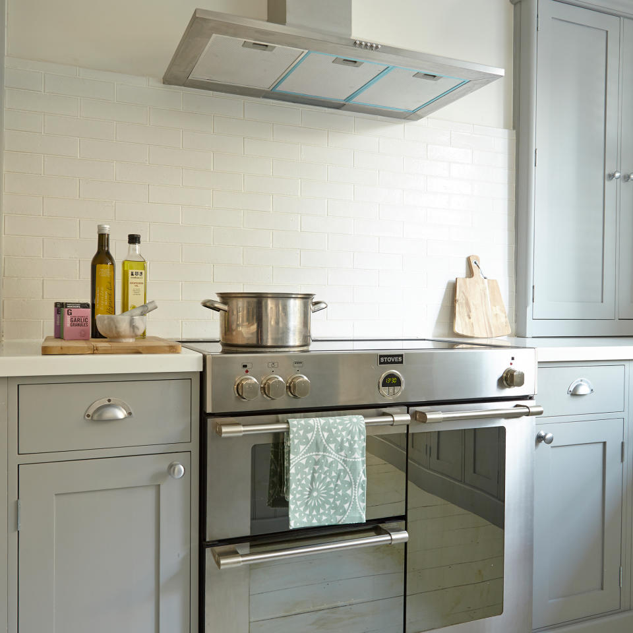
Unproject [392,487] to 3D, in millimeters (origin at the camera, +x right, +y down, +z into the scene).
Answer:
(224, 502, 1728)

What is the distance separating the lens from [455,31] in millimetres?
2605

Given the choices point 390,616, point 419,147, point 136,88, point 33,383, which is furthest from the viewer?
point 419,147

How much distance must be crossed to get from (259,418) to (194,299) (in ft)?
2.58

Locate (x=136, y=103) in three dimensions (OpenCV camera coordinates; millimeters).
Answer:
(-646, -765, 2115)

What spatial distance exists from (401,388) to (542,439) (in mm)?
630

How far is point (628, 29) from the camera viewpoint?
2.82m

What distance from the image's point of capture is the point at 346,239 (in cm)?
243

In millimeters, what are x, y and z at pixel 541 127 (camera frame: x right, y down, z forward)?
(1024, -862, 2684)

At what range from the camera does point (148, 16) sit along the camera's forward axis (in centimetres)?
214

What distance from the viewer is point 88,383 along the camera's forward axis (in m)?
1.44

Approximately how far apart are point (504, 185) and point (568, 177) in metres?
0.30

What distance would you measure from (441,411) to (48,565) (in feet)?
3.70

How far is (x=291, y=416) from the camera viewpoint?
1.60 metres

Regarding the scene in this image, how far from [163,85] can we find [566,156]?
1.81 meters

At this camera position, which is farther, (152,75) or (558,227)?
(558,227)

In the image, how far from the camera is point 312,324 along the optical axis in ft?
7.72

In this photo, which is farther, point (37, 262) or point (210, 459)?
point (37, 262)

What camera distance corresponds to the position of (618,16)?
2793mm

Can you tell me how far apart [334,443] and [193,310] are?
2.86 ft

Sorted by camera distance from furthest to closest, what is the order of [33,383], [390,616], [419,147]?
[419,147], [390,616], [33,383]

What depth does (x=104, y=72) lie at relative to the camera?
2.08m

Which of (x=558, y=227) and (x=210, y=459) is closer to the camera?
(x=210, y=459)
